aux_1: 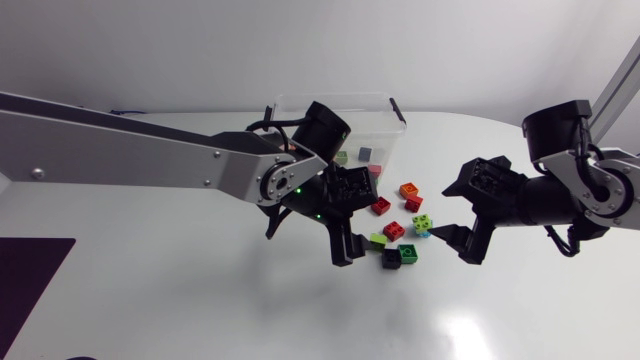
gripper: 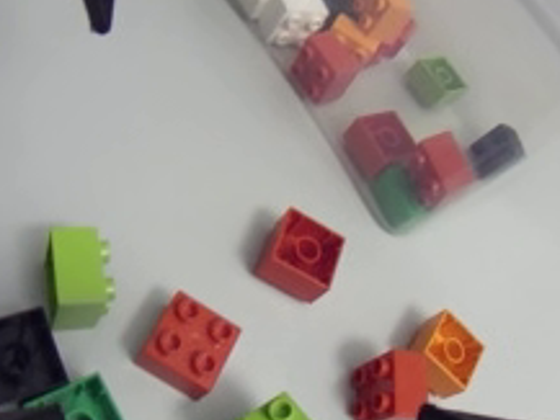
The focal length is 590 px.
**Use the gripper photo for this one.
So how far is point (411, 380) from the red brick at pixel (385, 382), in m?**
About 0.012 meters

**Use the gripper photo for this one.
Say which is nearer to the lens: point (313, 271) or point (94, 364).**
Point (94, 364)

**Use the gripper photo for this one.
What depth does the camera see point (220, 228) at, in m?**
About 0.284 meters

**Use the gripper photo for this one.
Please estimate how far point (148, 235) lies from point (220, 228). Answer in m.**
About 0.037 meters

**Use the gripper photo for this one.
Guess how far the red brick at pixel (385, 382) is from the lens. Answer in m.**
About 0.252 meters

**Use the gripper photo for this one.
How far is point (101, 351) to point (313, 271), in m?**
About 0.108 meters

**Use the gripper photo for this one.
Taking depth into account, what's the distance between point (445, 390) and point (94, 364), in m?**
About 0.171 meters

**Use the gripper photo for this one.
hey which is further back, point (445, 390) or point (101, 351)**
Point (445, 390)

